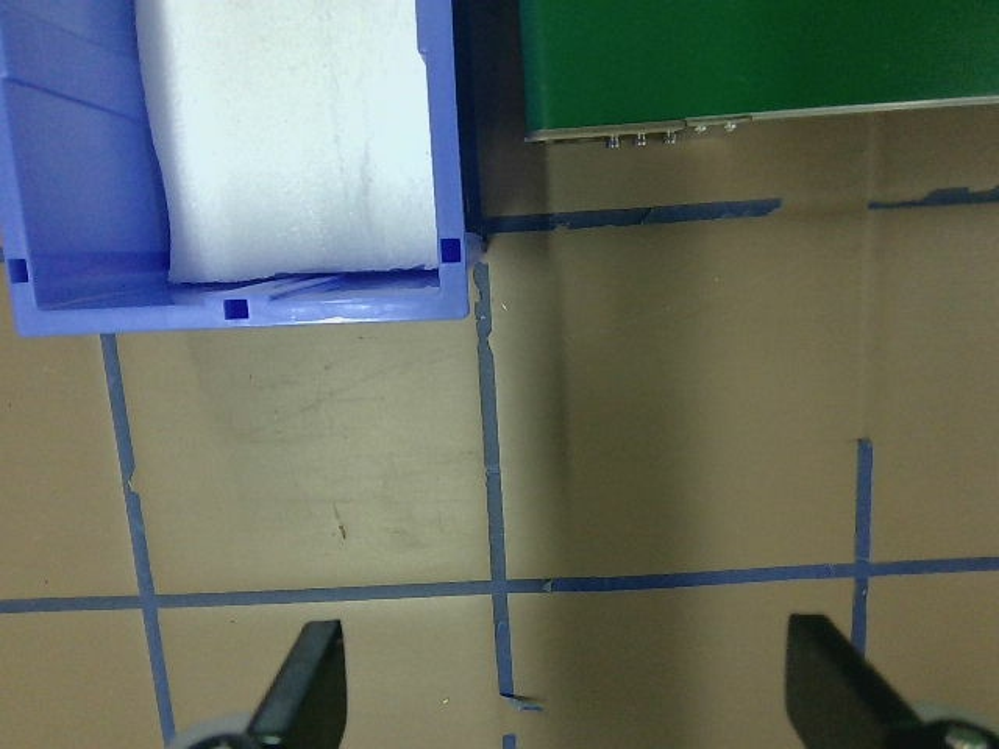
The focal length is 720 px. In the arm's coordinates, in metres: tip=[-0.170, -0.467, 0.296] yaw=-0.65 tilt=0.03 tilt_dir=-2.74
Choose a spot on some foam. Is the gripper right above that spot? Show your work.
Foam: at (289, 117)
Where the gripper would land: (534, 399)
Offset right in the image ≈ -0.134 m
Offset up in the image ≈ 0.170 m
Image right, in the arm's axes = (cos(yaw), sin(yaw)) = (cos(-0.65), sin(-0.65)) = (0.796, -0.605)
Image up, in the arm's axes = (-sin(yaw), cos(yaw)) = (0.605, 0.796)
Move = offset right × image right + offset up × image up = -0.134 × (0.796, -0.605) + 0.170 × (0.605, 0.796) = (-0.004, 0.216) m
Goal = tip + move = (-0.170, -0.467) + (-0.004, 0.216) = (-0.174, -0.251) m
Distance to move = √((-0.004)² + 0.216²) = 0.216 m
Lined up (within 0.02 m)? 0.216 ≥ 0.02, so no
